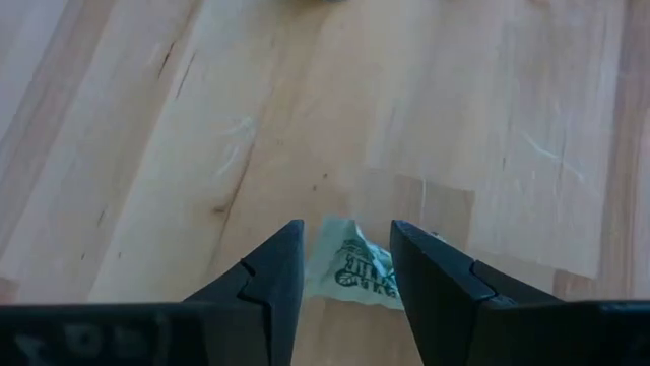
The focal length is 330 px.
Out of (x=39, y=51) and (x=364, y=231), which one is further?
(x=39, y=51)

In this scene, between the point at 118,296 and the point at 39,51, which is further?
the point at 39,51

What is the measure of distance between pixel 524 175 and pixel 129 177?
0.15 meters

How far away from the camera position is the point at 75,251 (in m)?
0.13

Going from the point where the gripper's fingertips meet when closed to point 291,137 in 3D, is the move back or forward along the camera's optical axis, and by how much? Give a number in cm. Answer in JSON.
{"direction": "forward", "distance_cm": 2.4}

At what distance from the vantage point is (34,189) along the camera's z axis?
0.14m

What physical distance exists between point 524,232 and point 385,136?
0.06m

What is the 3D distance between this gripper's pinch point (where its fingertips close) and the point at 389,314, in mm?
31

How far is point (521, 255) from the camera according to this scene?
4.48 inches

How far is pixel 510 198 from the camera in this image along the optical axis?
0.389ft

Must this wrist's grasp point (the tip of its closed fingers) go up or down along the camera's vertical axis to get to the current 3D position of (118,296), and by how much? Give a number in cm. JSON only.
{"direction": "down", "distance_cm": 2.5}

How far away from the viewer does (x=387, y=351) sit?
11.1 centimetres

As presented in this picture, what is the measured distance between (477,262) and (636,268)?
0.08 meters

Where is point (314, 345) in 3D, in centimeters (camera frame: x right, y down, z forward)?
(-0.3, 5.7, 11.4)

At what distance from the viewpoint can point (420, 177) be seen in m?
0.12

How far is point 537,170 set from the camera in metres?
0.12

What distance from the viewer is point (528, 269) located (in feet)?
0.37

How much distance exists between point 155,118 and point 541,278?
16.1cm

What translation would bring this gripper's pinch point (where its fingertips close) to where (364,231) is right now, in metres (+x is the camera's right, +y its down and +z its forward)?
(0.005, 0.000, 0.012)

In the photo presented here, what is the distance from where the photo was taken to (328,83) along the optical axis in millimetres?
137

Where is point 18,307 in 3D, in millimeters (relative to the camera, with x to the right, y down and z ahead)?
(-33, 14, 36)

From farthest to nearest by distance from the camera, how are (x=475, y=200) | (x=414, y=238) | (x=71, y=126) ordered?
(x=71, y=126) → (x=475, y=200) → (x=414, y=238)

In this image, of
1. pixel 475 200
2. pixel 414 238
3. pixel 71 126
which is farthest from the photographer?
pixel 71 126

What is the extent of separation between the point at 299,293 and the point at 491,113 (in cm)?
9.8

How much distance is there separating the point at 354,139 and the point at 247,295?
0.271ft

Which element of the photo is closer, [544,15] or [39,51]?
[544,15]

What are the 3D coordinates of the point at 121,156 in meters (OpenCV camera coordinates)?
(-0.085, -0.011, 0.139)
